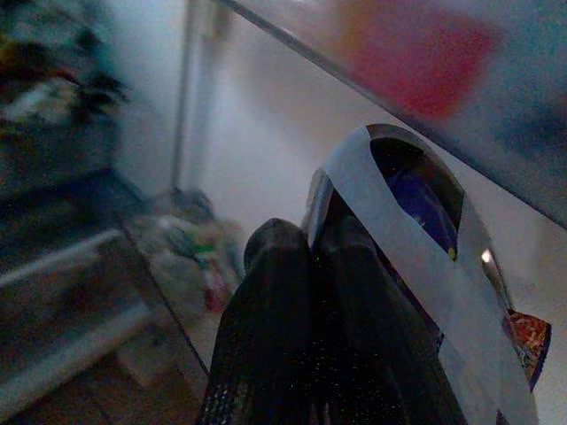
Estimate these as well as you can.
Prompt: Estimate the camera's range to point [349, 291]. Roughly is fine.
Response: Point [349, 291] lies at roughly 7 cm from the camera.

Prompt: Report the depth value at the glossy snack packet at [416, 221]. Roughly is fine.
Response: The image puts the glossy snack packet at [416, 221] at a depth of 13 cm.

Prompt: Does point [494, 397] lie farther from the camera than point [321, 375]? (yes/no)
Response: yes

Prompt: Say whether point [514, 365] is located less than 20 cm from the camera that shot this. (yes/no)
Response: yes

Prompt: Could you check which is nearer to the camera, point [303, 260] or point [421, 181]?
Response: In the comparison between point [303, 260] and point [421, 181], the closer to the camera is point [303, 260].

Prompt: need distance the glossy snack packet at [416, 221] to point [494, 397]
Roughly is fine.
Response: distance from the glossy snack packet at [416, 221] to point [494, 397] is roughly 6 cm

